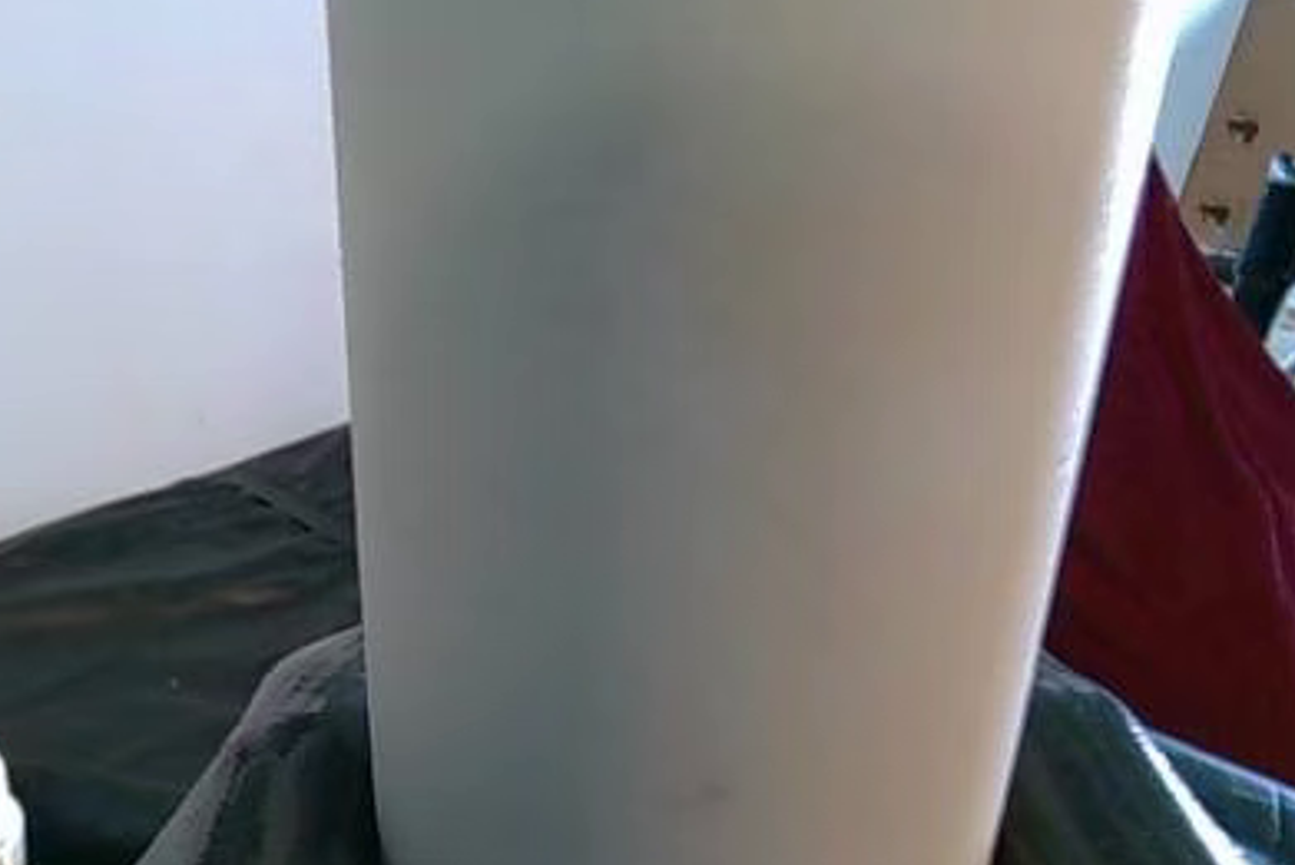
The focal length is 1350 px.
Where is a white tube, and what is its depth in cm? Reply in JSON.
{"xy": [750, 130], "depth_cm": 5.3}
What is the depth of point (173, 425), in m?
0.781
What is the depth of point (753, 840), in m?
0.060
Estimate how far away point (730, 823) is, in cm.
6.0
